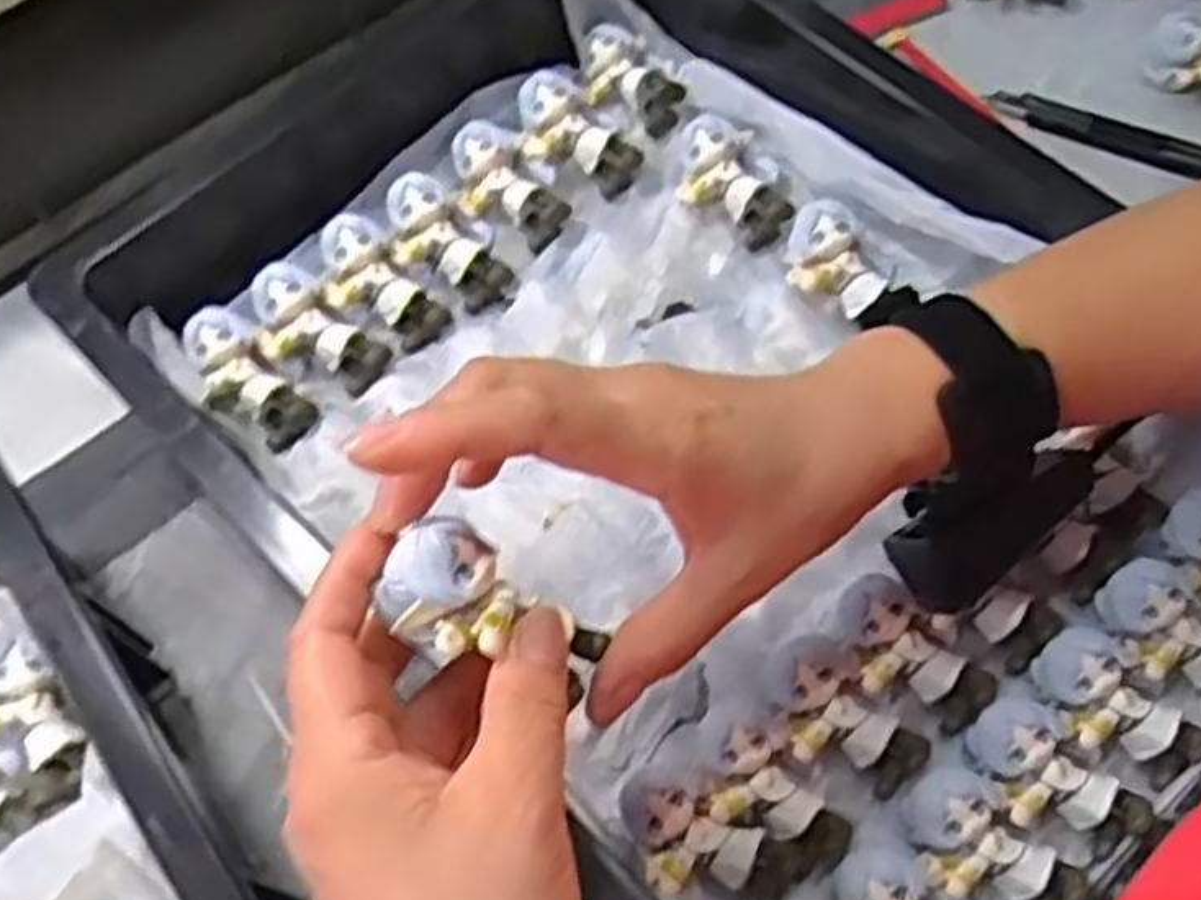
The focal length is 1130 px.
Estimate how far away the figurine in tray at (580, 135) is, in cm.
52.2
